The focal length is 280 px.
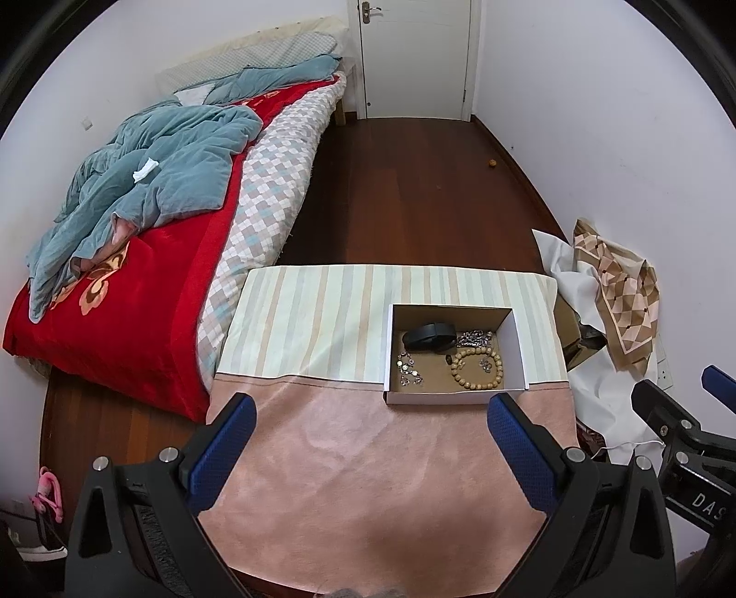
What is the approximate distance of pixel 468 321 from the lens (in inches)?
15.58

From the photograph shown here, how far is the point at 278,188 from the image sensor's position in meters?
0.642

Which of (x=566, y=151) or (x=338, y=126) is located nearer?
(x=566, y=151)

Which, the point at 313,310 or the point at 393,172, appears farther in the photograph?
the point at 393,172

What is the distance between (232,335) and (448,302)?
36.9cm

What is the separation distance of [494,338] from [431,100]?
220.9cm

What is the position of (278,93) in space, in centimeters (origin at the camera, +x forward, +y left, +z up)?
(112.2, 49.2, 118.0)

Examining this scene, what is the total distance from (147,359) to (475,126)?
98.84 inches

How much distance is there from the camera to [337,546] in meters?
0.272

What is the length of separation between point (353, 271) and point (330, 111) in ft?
3.544

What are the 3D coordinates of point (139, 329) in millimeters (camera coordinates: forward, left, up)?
(390, 424, -31)

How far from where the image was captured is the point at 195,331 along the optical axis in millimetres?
400

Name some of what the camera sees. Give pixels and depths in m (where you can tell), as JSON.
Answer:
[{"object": "black band", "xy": [430, 337]}, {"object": "cloth-covered table", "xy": [350, 456], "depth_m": 0.341}, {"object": "white open box", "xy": [437, 397], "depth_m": 0.325}, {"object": "wooden bead bracelet", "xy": [476, 368]}, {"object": "silver chain", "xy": [474, 339]}]

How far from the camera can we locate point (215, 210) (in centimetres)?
54.9

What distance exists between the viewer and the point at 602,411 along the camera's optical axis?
1.837ft

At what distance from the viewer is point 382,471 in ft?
1.075

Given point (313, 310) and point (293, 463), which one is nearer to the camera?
point (293, 463)

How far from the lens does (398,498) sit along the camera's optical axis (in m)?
0.307
